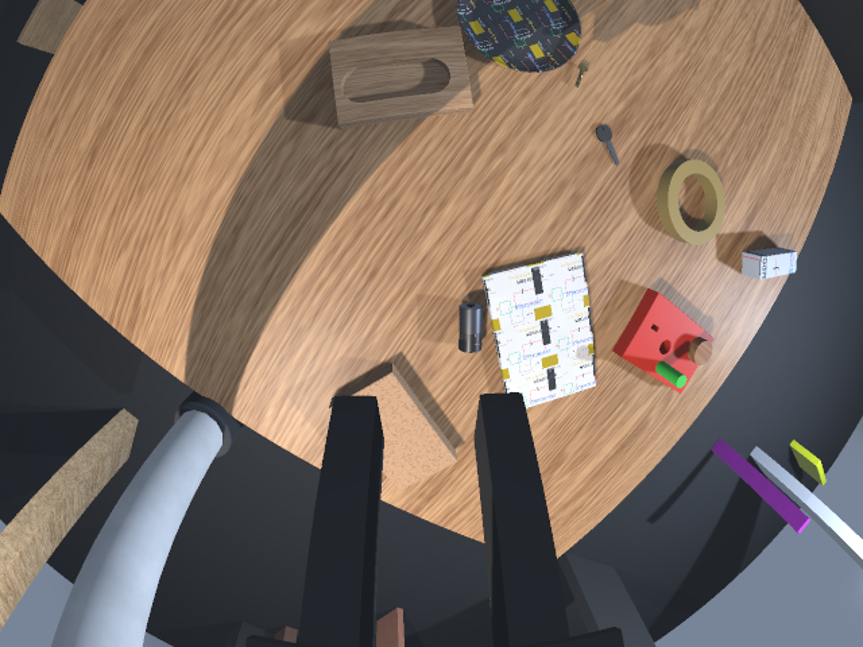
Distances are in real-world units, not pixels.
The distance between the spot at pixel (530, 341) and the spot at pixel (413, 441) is 18 centimeters.
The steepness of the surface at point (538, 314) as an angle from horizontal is 0 deg.
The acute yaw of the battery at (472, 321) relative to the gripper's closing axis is 90 deg.
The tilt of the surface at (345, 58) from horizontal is 0 deg.
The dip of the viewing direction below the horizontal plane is 72 deg.
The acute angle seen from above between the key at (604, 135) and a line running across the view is 63 deg.
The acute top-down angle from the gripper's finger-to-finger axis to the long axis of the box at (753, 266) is 8 deg.
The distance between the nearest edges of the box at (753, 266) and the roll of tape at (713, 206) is 9 centimeters.
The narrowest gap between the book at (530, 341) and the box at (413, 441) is 9 centimeters.
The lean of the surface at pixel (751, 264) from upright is 0 deg.
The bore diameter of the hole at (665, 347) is 2 centimeters.
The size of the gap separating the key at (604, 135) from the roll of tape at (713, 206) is 7 centimeters.
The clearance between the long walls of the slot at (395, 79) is 4 centimeters.
